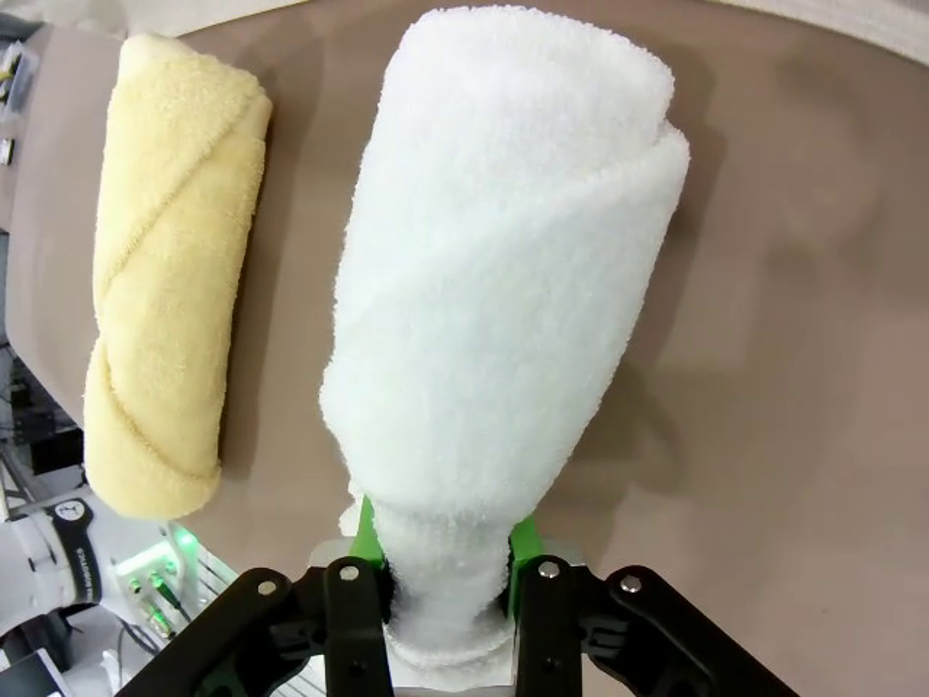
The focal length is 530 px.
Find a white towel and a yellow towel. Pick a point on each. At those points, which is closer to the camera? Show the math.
White towel: at (501, 305), depth ≈ 10.4 cm
Yellow towel: at (174, 276), depth ≈ 19.7 cm
Depths: 10.4 < 19.7
Closer: white towel
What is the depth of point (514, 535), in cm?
12.2
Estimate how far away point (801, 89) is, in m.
0.126
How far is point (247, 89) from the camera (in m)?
0.188
